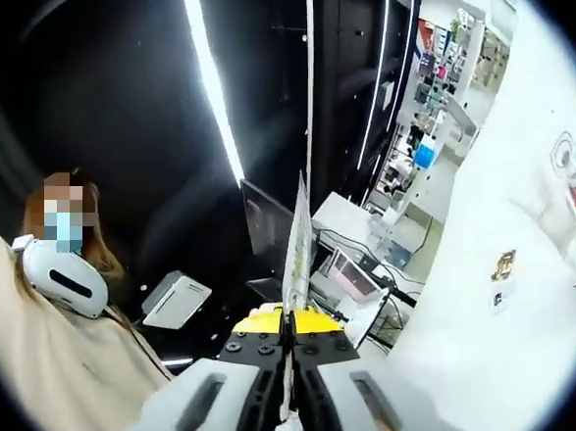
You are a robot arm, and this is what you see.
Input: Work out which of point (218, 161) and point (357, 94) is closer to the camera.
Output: Point (218, 161)
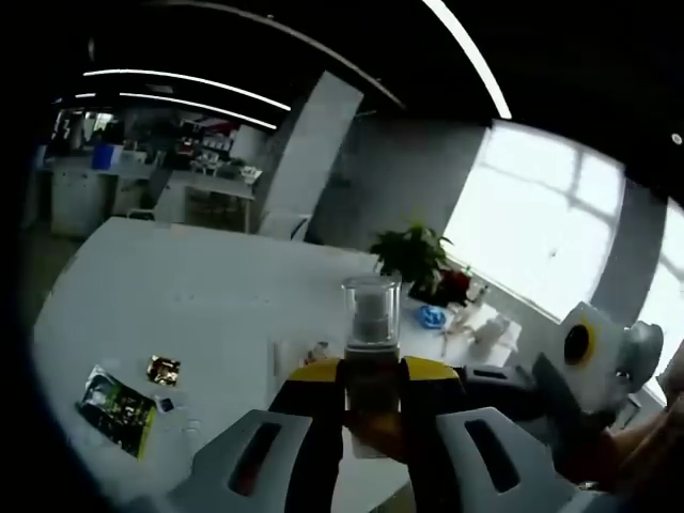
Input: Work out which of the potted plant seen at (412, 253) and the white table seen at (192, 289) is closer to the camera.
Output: The white table
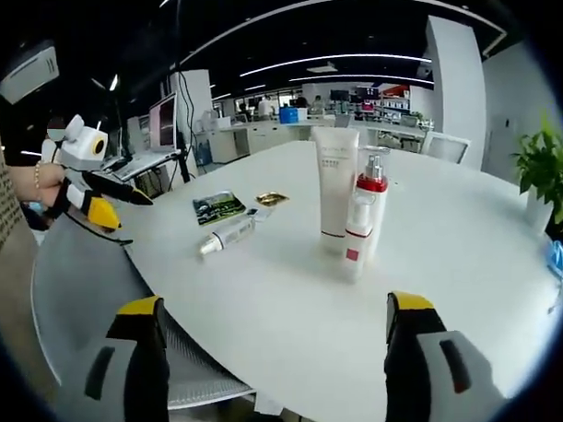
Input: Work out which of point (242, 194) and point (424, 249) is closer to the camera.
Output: Point (424, 249)
